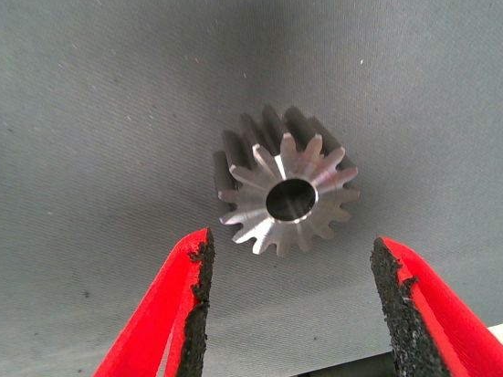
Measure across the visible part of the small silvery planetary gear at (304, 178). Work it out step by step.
Actual size ≈ 4.2 cm
Opposite edges: (215, 185), (357, 174)
Size in the image = √((357 - 215)² + (185 - 174)²) = 142 px
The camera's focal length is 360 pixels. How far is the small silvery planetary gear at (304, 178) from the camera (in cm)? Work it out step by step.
Distance from the camera = focal length × actual size / size in the image = 360 × 4.2 / 142 = 10.6 cm
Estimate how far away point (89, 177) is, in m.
0.114
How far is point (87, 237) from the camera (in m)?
0.124
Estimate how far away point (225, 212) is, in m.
0.101
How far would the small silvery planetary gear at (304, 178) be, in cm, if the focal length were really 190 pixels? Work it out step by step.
Distance from the camera = focal length × actual size / size in the image = 190 × 4.2 / 142 = 5.6 cm
